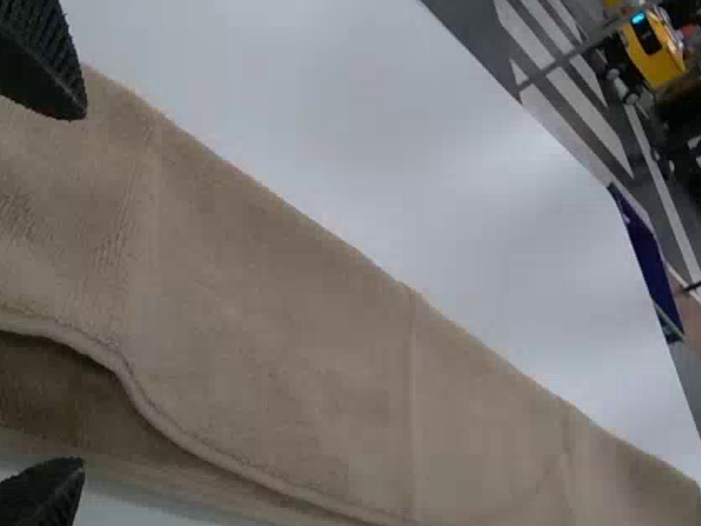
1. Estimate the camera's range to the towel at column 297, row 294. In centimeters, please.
35.5 centimeters.
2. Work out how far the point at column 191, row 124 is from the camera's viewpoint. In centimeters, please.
36.9 centimeters.
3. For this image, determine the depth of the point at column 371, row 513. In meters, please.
0.331 meters.
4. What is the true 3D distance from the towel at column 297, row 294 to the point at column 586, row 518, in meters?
0.317 meters.
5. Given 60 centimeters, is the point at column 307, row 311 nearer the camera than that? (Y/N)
Y.
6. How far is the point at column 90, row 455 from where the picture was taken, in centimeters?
23.8 centimeters.
